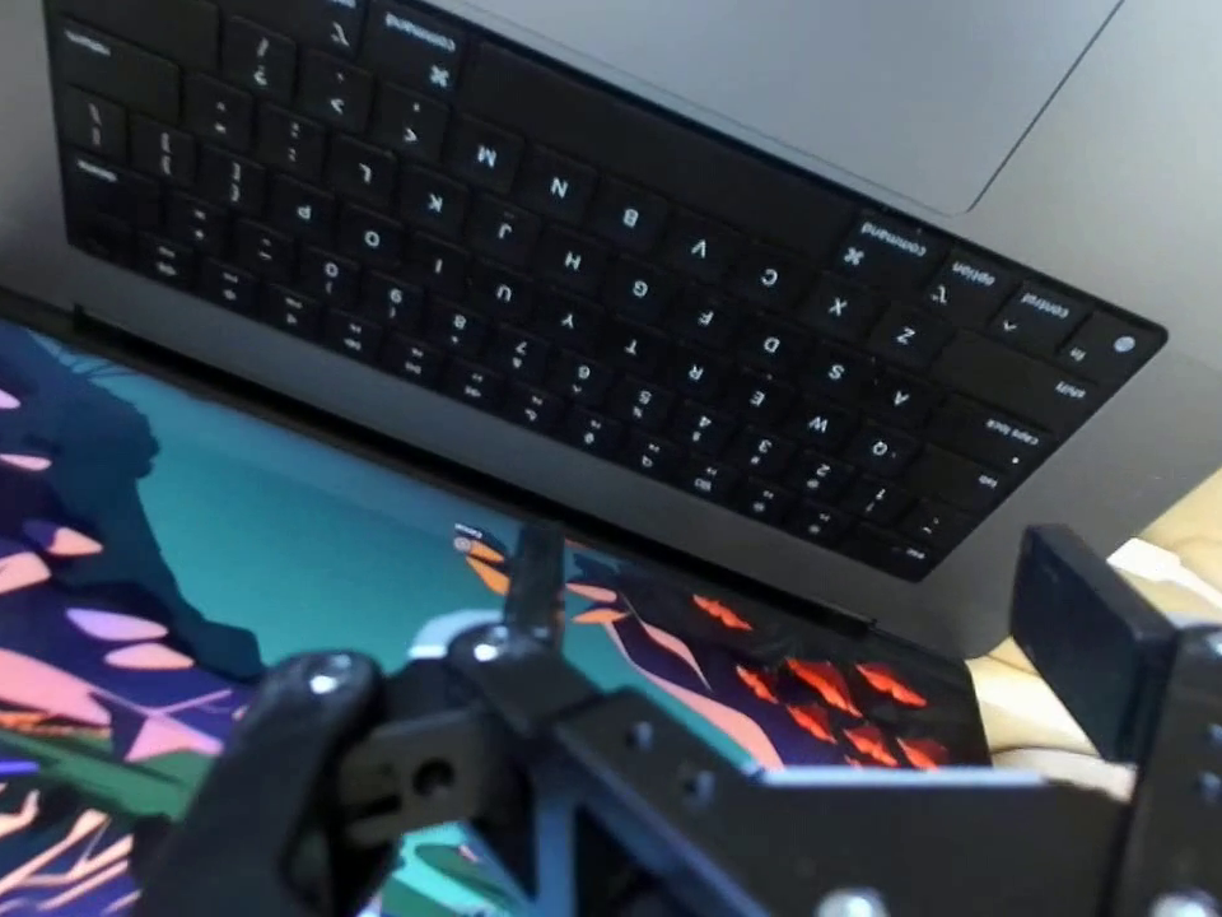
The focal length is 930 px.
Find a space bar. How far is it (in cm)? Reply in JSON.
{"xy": [625, 138], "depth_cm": 21.9}
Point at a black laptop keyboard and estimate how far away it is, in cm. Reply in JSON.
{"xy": [343, 167], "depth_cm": 23.9}
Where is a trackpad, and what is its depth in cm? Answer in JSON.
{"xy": [903, 87], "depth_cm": 19.9}
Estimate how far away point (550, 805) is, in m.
0.10
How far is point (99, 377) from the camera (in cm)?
28.0
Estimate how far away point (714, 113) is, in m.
0.21
